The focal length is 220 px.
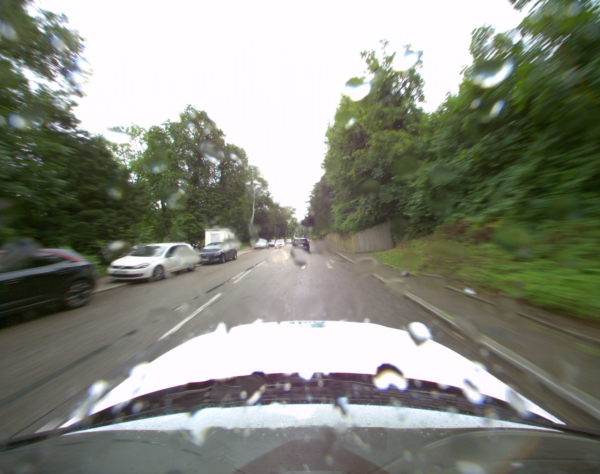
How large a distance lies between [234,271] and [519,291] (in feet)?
33.1

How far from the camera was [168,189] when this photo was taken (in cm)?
3300

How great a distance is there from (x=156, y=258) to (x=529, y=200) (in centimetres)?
1310

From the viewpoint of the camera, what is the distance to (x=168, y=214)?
39.4 metres

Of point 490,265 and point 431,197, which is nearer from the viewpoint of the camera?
point 490,265

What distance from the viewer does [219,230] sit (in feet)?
98.0

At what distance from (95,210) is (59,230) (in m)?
1.39

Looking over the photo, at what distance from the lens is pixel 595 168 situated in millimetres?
4713

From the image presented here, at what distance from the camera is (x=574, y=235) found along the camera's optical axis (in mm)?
4583

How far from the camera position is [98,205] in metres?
10.1

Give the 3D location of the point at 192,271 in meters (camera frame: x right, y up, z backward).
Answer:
(-5.82, -1.84, -11.66)

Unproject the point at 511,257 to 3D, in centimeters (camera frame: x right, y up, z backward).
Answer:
(482, -50, -521)

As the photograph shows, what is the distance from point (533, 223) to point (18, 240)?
587 inches

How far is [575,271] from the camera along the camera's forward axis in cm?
393

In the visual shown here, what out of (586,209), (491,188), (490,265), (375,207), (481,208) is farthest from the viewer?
(375,207)

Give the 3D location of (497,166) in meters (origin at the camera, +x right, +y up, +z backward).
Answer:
(7.79, 2.74, -9.04)

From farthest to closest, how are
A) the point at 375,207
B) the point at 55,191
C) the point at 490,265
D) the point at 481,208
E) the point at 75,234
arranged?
1. the point at 375,207
2. the point at 75,234
3. the point at 55,191
4. the point at 481,208
5. the point at 490,265

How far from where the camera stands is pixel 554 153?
5724mm

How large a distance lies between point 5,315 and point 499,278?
968 centimetres

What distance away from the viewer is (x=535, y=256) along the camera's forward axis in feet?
17.7

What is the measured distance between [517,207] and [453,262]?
2.16 metres

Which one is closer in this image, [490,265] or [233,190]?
[490,265]

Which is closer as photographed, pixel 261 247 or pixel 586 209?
pixel 586 209
